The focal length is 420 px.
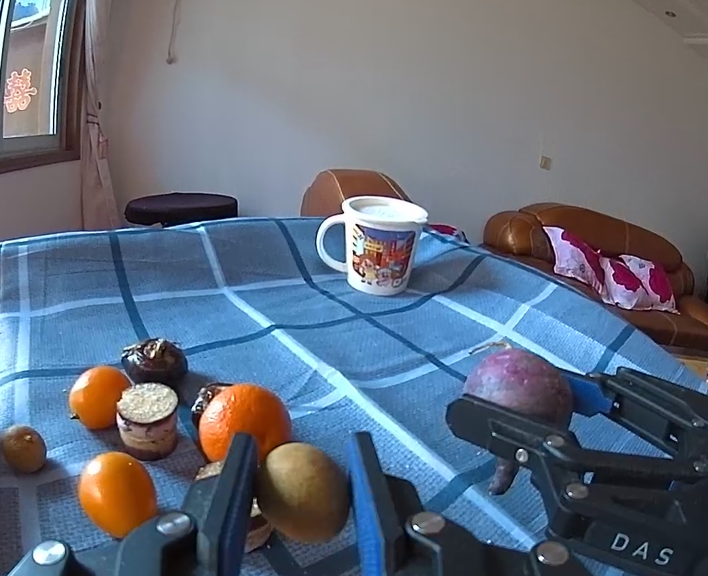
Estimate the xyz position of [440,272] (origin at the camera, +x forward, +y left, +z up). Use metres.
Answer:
(0.516, -0.108, 0.020)

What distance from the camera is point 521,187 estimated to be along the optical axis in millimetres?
2697

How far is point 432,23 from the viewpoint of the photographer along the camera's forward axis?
2246mm

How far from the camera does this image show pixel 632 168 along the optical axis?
2768mm

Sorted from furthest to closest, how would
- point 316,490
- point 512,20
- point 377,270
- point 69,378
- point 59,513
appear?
point 512,20 → point 377,270 → point 69,378 → point 59,513 → point 316,490

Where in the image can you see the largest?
(244, 421)

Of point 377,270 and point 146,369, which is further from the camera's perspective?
point 377,270

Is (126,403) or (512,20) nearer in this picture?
(126,403)

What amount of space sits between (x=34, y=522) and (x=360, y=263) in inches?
15.92

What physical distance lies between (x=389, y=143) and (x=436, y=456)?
2.475 meters

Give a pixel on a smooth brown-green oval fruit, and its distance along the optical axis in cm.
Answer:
(303, 491), 9.5 cm

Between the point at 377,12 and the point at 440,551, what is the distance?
276.9cm

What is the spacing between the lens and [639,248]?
266.2cm

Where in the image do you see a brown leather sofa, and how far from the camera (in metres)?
(621, 230), 2.653 metres

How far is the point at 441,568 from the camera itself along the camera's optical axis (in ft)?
0.201

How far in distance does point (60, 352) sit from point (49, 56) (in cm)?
228.3

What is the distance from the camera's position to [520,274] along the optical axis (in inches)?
18.34

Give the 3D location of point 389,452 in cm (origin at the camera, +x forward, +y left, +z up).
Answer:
(22.5, -2.2, -9.3)

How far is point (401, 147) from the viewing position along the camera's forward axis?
249.7cm

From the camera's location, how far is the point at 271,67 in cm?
222.3
